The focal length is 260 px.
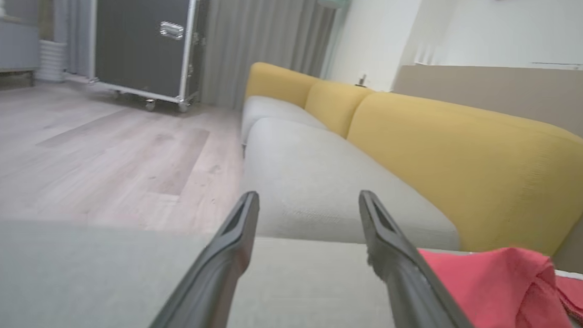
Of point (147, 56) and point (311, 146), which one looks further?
point (147, 56)

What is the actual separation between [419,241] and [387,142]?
65.1 centimetres

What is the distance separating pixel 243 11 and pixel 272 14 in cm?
34.6

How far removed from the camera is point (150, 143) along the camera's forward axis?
5.303ft

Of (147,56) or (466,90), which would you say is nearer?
(466,90)

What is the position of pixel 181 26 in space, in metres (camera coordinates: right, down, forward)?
(-0.860, -1.085, 2.113)

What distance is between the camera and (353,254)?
37.6cm

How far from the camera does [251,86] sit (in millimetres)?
2653

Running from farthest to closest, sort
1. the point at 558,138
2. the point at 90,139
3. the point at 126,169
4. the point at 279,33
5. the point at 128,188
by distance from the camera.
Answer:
the point at 279,33 → the point at 90,139 → the point at 126,169 → the point at 128,188 → the point at 558,138

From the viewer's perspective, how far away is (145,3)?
201.8 centimetres

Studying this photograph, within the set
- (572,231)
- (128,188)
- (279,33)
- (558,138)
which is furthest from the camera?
(279,33)

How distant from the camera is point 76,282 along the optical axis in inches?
9.07

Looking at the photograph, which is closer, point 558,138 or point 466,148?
point 558,138

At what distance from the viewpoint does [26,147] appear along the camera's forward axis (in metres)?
1.185

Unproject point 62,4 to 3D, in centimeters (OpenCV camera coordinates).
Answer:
(-227.1, -158.4, 262.9)

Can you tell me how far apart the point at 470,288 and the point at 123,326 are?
30.8cm

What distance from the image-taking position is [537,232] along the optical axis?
2.104 feet

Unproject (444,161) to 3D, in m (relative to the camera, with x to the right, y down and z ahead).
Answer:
(0.526, -0.009, 0.849)

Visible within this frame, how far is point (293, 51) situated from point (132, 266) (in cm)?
346.4

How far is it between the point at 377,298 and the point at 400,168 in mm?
870

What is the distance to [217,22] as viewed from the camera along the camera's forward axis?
3.117 m

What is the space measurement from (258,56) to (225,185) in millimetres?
2443

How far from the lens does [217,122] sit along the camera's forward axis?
251.8cm
